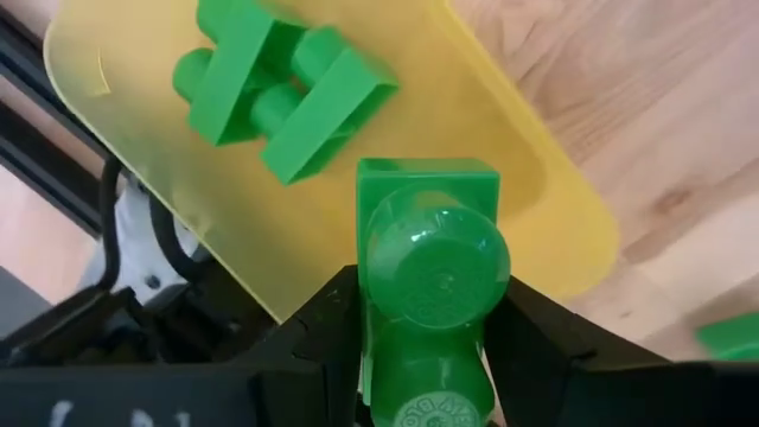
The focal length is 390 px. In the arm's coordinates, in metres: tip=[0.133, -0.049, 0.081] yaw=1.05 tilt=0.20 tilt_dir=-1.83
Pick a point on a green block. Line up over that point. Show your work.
Green block: pixel (428, 254)
Going straight down, the gripper lands at: (418, 284)
Gap right in the picture ≈ 0.004 m
Gap up in the picture ≈ 0.027 m
Picture right, in the arm's axes = (cos(yaw), sin(yaw)) = (cos(1.05), sin(1.05)) = (0.498, 0.867)
Picture up, in the arm's axes = (-sin(yaw), cos(yaw)) = (-0.867, 0.498)
Move = gap right · picture right + gap up · picture up = 0.004 · (0.498, 0.867) + 0.027 · (-0.867, 0.498) = (-0.021, 0.017) m
Target = tip + move = (0.133, -0.049) + (-0.021, 0.017) = (0.112, -0.032) m
Distance to move = √((-0.021)² + 0.017²) = 0.027 m
Lined up already (within 0.02 m)? 0.027 ≥ 0.02, so no
